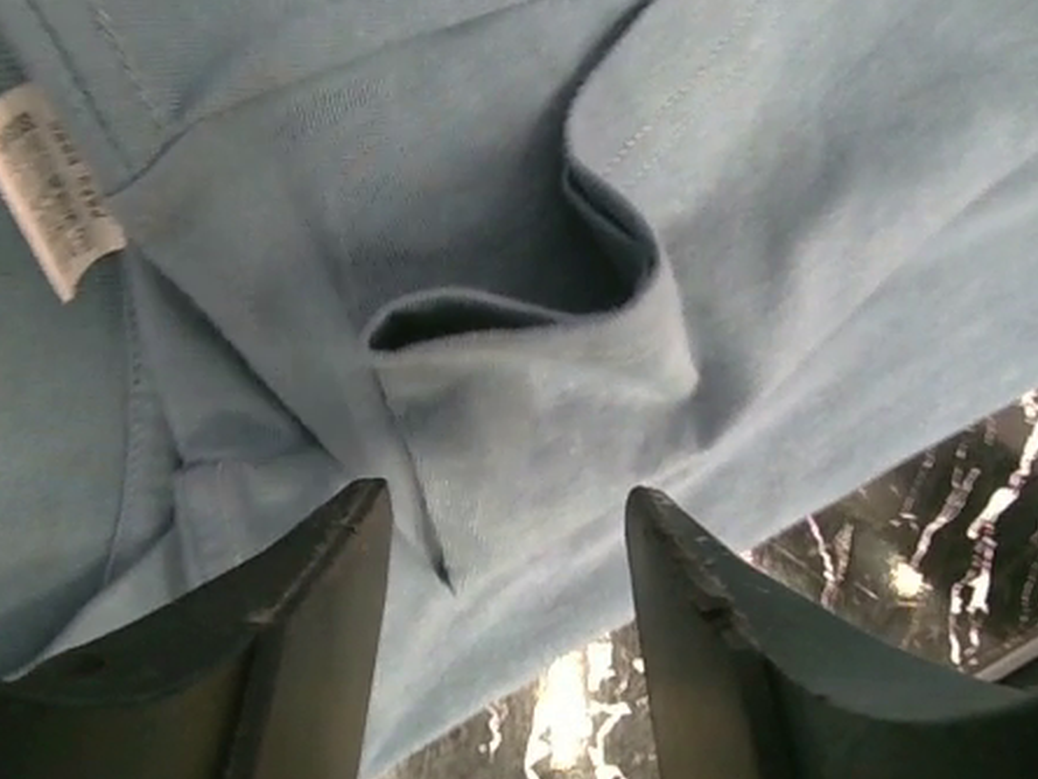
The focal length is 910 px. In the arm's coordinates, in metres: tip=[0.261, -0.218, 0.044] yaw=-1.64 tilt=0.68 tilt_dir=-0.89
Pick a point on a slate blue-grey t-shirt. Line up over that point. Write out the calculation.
Slate blue-grey t-shirt: at (549, 171)
Going straight down, the gripper lands at: (443, 453)
Gap right in the picture: about 0.026 m
Gap up in the picture: about 0.048 m
Picture right, in the arm's axes = (cos(yaw), sin(yaw)) = (cos(-1.64), sin(-1.64)) = (-0.069, -0.998)
Picture up, in the arm's axes = (-sin(yaw), cos(yaw)) = (0.998, -0.069)
Move = gap right * picture right + gap up * picture up = 0.026 * (-0.069, -0.998) + 0.048 * (0.998, -0.069) = (0.046, -0.029) m
Goal = tip + move = (0.261, -0.218) + (0.046, -0.029) = (0.307, -0.247) m
Distance to move = sqrt(0.046^2 + (-0.029)^2) = 0.054 m
Lined up before the move (within 0.02 m)? 0.054 >= 0.02, so no
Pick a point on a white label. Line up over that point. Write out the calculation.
White label: at (40, 176)
Going straight down, the gripper lands at: (443, 453)
Gap right in the picture: about -0.057 m
Gap up in the picture: about 0.054 m
Picture right, in the arm's axes = (cos(yaw), sin(yaw)) = (cos(-1.64), sin(-1.64)) = (-0.069, -0.998)
Picture up, in the arm's axes = (-sin(yaw), cos(yaw)) = (0.998, -0.069)
Move = gap right * picture right + gap up * picture up = -0.057 * (-0.069, -0.998) + 0.054 * (0.998, -0.069) = (0.058, 0.053) m
Goal = tip + move = (0.261, -0.218) + (0.058, 0.053) = (0.319, -0.165) m
Distance to move = sqrt(0.058^2 + 0.053^2) = 0.079 m
Lined up before the move (within 0.02 m)? 0.079 >= 0.02, so no
